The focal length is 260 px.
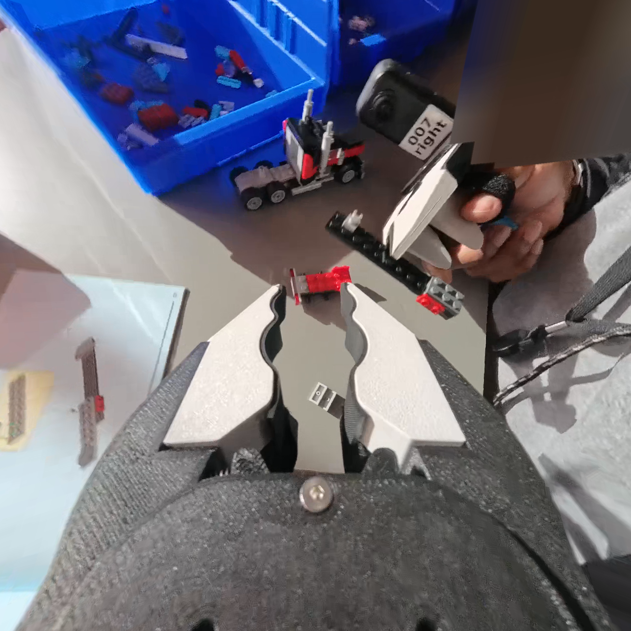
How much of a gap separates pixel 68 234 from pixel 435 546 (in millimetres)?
310

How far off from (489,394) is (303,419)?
170 millimetres

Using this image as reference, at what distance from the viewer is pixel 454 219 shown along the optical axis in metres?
0.18

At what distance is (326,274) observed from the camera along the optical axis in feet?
0.77

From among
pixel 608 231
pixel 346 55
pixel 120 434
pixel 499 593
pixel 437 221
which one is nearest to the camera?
pixel 499 593

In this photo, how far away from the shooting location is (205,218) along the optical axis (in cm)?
24.9

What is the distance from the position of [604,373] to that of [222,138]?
0.34 metres

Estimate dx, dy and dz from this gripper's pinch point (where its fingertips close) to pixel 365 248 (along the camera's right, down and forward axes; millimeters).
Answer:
(30, -24, 5)

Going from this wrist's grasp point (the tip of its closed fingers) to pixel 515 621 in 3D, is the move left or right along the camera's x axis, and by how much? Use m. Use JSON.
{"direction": "right", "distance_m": 0.028}

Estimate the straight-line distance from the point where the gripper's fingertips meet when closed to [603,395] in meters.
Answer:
0.20

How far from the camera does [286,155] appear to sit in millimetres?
263

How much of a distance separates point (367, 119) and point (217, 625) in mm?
301

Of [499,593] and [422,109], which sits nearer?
[499,593]

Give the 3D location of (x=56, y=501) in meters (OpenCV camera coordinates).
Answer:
(-0.159, 0.114, 0.162)

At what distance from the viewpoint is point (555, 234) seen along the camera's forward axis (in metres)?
0.24

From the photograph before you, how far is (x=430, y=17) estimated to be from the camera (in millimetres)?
322

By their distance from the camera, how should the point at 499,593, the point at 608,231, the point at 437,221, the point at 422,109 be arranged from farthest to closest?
the point at 422,109 > the point at 608,231 > the point at 437,221 > the point at 499,593

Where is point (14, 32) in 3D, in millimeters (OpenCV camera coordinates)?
(-329, -310, 290)

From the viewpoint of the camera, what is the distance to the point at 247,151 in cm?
27.7

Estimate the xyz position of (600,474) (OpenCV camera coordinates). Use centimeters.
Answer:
(17.5, 9.8, 16.3)

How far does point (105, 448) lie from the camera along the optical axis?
0.18 m

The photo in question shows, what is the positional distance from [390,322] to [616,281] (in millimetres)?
170

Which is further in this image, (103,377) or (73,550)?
(103,377)

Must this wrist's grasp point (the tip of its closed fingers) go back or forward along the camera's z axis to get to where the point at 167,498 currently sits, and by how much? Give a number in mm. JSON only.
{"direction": "back", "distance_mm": 99}

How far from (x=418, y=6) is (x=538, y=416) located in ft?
1.67

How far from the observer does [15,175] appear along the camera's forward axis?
0.771 feet

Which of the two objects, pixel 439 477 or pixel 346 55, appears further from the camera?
pixel 346 55
